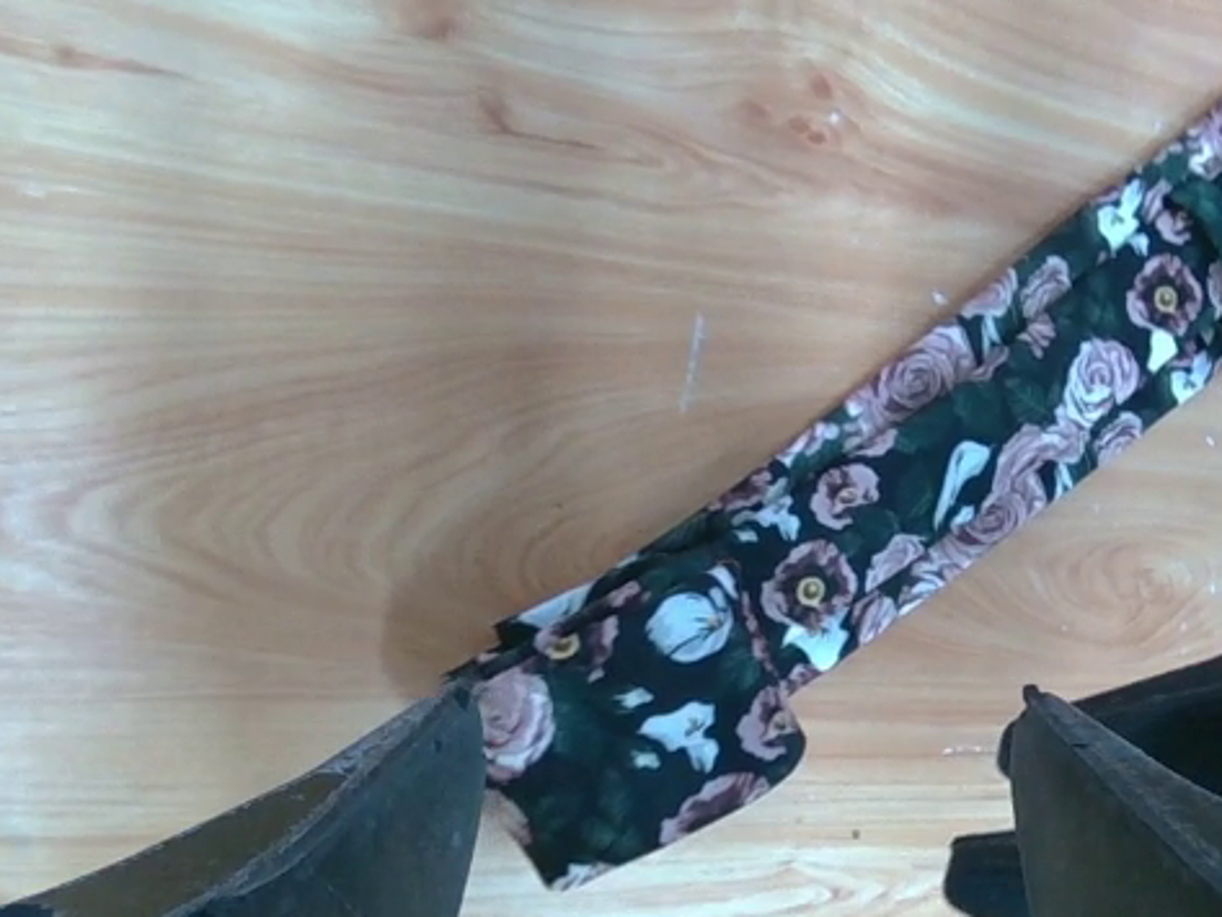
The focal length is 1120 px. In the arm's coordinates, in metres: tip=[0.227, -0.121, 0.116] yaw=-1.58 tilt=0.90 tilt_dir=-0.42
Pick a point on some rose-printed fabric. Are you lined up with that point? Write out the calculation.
Rose-printed fabric: at (644, 678)
Going straight down, the gripper lands at: (590, 646)
Offset right in the picture ≈ 0.009 m
Offset up in the picture ≈ -0.006 m
Picture right, in the arm's axes = (cos(yaw), sin(yaw)) = (cos(-1.58), sin(-1.58)) = (-0.009, -1.000)
Picture up, in the arm's axes = (-sin(yaw), cos(yaw)) = (1.000, -0.009)
Move = offset right · picture right + offset up · picture up = 0.009 · (-0.009, -1.000) + (-0.006) · (1.000, -0.009) = (-0.006, -0.009) m
New position = tip + move = (0.227, -0.121) + (-0.006, -0.009) = (0.221, -0.130) m
Length of the move = √((-0.006)² + (-0.009)²) = 0.011 m
Lined up (within 0.02 m)? 0.011 < 0.02, so yes
